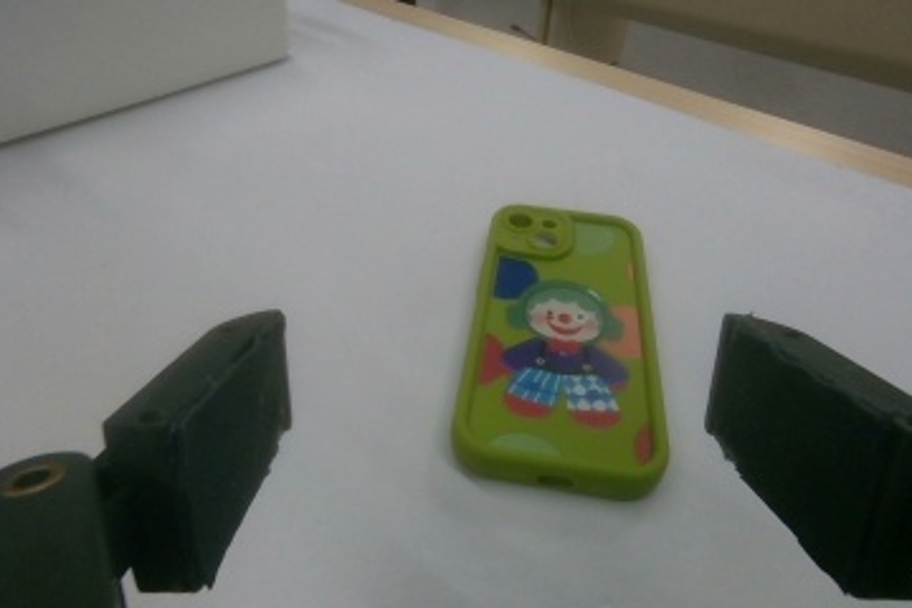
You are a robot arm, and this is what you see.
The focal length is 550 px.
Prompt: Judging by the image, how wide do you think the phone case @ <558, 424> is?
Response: 2.9 inches

